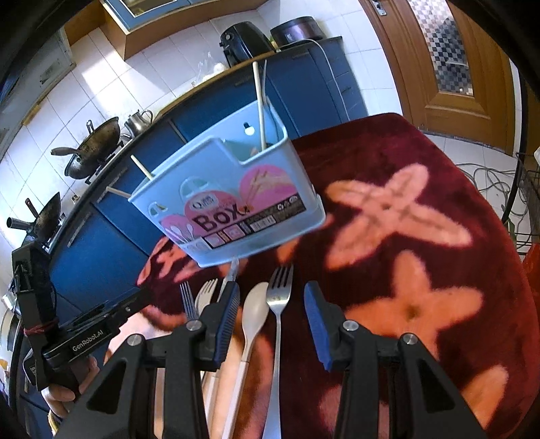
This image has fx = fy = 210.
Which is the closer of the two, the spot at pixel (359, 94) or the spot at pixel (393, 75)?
The spot at pixel (393, 75)
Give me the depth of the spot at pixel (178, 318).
22.3 centimeters
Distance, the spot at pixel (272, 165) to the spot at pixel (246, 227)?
7.6 centimeters
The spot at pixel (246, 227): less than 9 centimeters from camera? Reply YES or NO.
NO
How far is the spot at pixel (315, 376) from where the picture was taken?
11.9 centimeters
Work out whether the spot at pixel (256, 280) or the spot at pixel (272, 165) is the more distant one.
The spot at pixel (256, 280)
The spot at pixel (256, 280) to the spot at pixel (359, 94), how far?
151.8 centimeters
